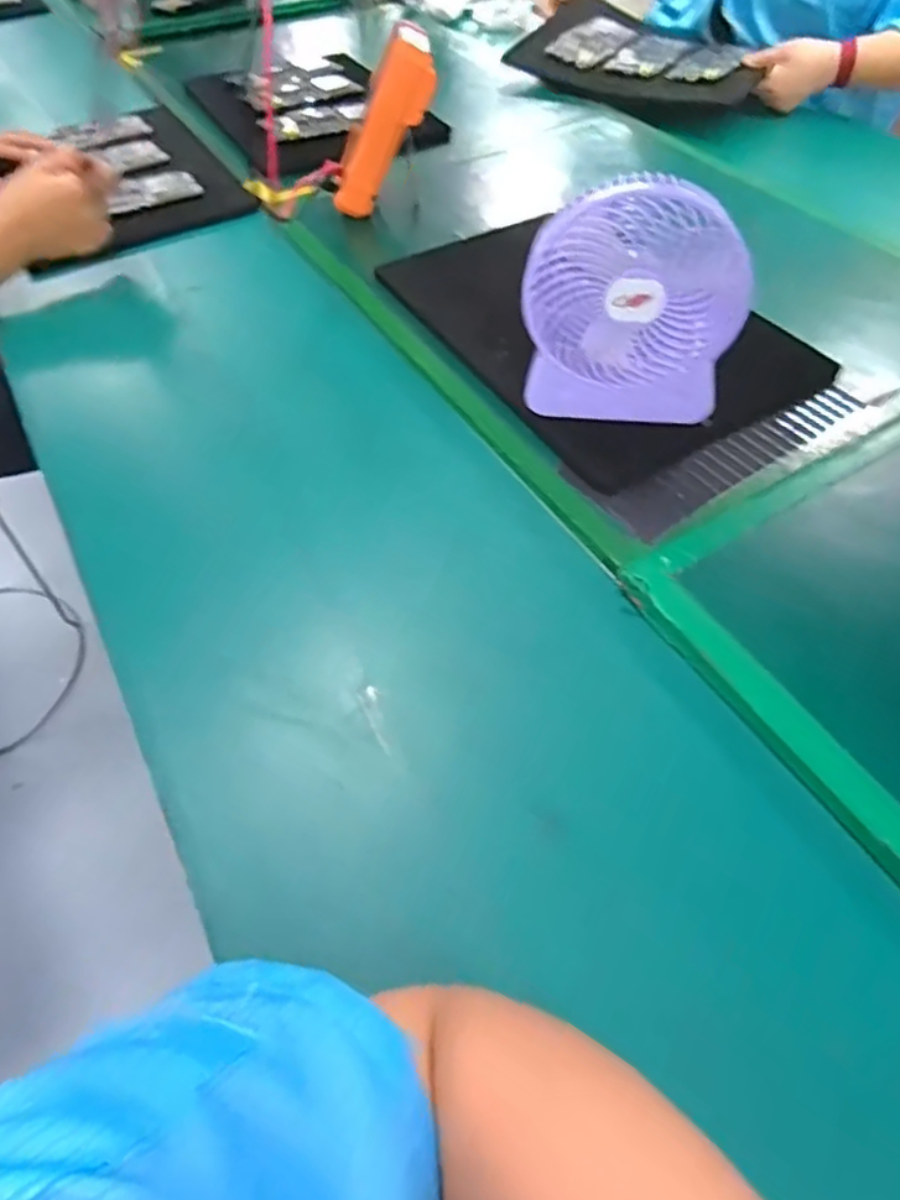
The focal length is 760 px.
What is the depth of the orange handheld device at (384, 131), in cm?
75.8
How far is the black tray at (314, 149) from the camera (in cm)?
101.7
